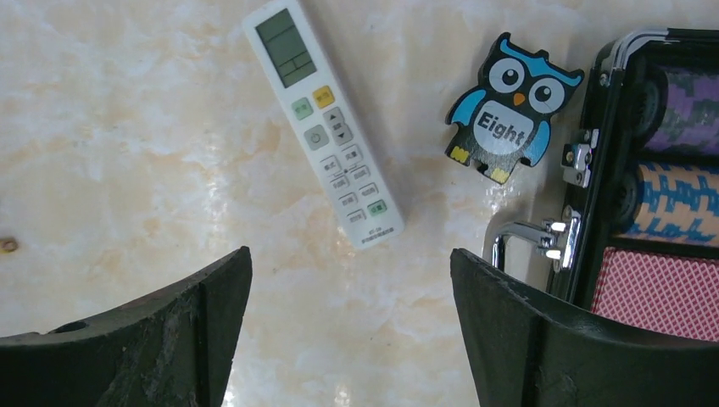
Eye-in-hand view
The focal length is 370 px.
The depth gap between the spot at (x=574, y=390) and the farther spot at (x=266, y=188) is 7.0 inches.
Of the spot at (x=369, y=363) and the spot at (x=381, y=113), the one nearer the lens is the spot at (x=381, y=113).
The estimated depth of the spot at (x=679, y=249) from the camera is 7.4 inches.
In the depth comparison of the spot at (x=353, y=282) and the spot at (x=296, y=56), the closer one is the spot at (x=296, y=56).
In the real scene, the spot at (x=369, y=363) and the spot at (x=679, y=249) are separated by 7.7 inches, point to point.
